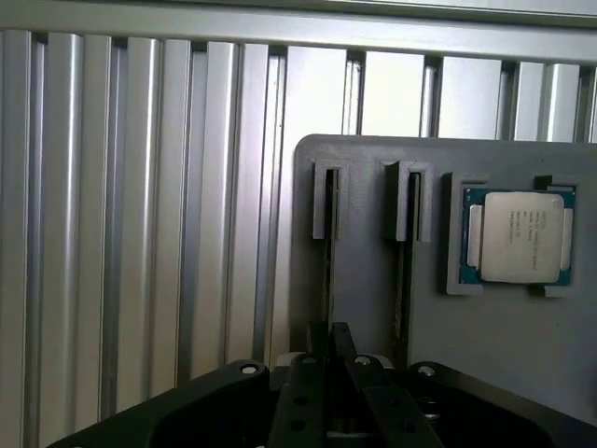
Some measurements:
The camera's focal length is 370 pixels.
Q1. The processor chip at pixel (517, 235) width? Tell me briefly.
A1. Probably around 5.1 cm.

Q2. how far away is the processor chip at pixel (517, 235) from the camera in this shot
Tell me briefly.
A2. Roughly 16.8 cm.

